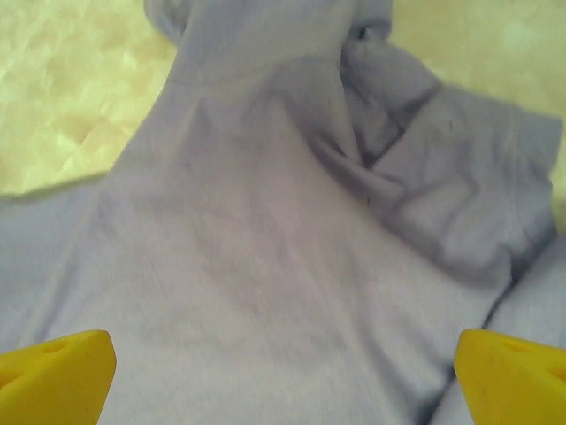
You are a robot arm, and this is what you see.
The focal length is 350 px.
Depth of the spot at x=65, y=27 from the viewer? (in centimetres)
Around 29.6 cm.
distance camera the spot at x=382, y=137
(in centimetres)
Around 21.8 cm.
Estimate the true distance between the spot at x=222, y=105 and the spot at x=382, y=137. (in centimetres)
Around 11.5 cm.
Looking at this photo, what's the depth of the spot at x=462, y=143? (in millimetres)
Around 206 mm.
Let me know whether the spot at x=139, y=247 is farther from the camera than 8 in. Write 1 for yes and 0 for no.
1
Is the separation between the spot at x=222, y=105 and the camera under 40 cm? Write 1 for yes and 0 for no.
1
